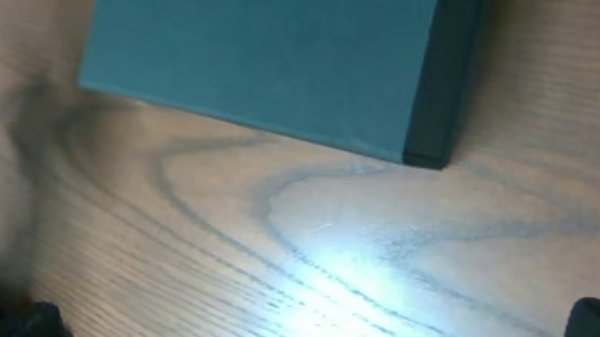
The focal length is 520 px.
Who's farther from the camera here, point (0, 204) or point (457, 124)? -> Point (0, 204) sits farther back.
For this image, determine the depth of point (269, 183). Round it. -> Approximately 13 inches.
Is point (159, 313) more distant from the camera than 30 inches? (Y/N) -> N
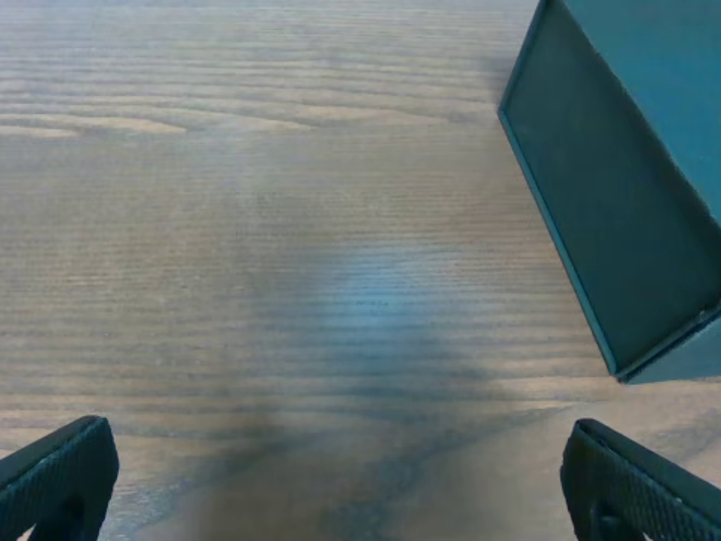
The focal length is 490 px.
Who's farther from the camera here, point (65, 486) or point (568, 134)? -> Point (568, 134) sits farther back.
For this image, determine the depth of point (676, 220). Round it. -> Approximately 7 inches.
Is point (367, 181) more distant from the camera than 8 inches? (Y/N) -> Y
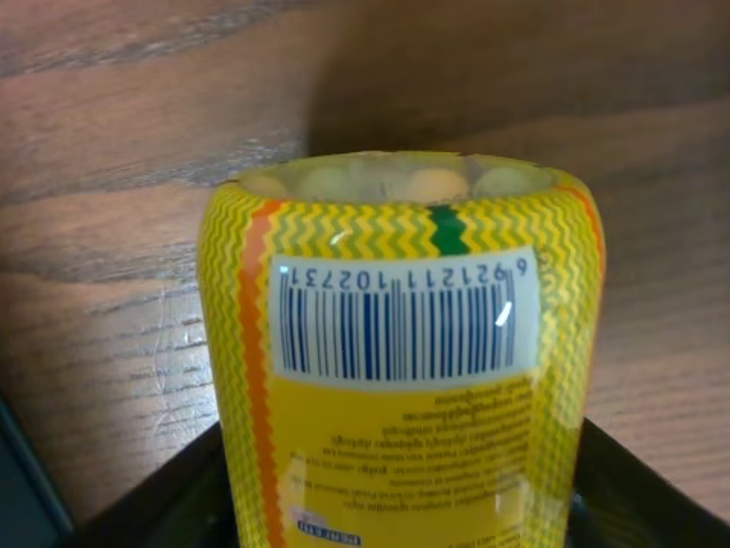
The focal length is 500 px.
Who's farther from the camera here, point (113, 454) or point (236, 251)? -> Point (113, 454) sits farther back.
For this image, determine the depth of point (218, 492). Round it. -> Approximately 3 inches.
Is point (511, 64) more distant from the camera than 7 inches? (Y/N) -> N
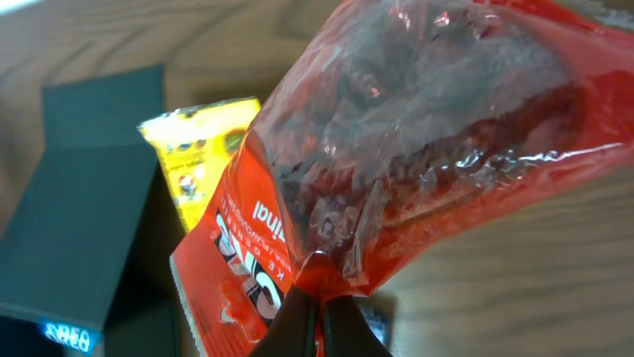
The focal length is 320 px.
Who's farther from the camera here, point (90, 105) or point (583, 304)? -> Point (90, 105) sits farther back.
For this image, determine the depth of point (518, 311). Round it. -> Approximately 9 inches.
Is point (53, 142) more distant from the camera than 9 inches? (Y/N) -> Y
